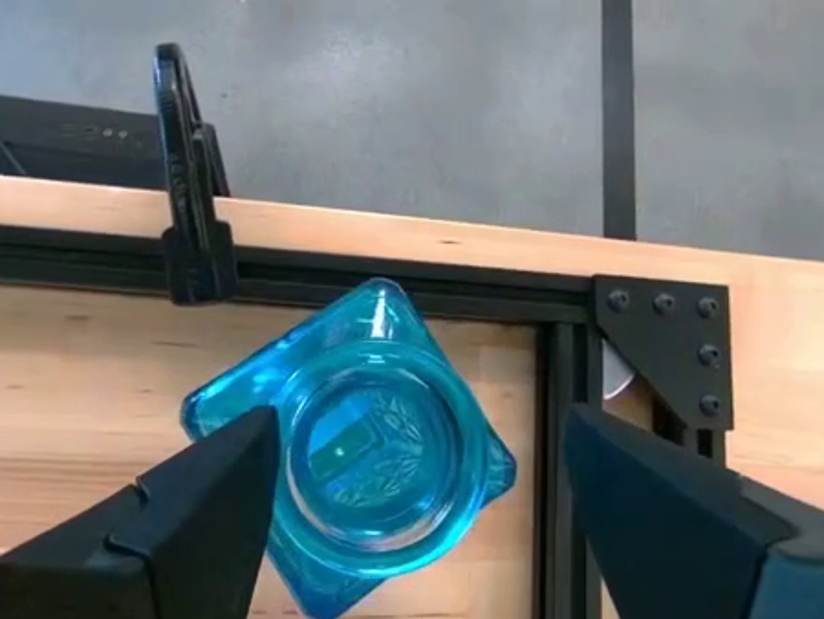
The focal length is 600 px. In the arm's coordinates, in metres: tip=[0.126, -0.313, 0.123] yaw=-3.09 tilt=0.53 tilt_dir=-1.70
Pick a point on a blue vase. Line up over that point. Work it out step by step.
Blue vase: pixel (398, 460)
Where the gripper would land: (405, 431)
Gap right in the image: about -0.001 m
Gap up in the image: about -0.006 m
Image right, in the arm's axes = (cos(yaw), sin(yaw)) = (cos(-3.09), sin(-3.09)) = (-0.999, -0.052)
Image up, in the arm's axes = (-sin(yaw), cos(yaw)) = (0.052, -0.999)
Move = gap right * image right + gap up * image up = -0.001 * (-0.999, -0.052) + (-0.006) * (0.052, -0.999) = (0.001, 0.006) m
Goal = tip + move = (0.126, -0.313) + (0.001, 0.006) = (0.127, -0.307) m
Length of the move = sqrt(0.001^2 + 0.006^2) = 0.006 m
Lined up already (within 0.02 m)? 0.006 < 0.02, so yes
